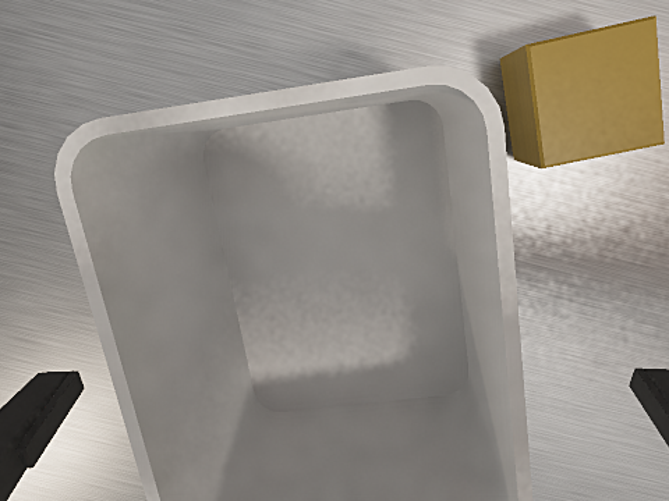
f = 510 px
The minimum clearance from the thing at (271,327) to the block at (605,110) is 20 millimetres.
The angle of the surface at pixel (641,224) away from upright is 90 degrees.
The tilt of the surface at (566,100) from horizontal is 0 degrees.
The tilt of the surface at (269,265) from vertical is 90 degrees.
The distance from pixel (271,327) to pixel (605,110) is 140 millimetres.
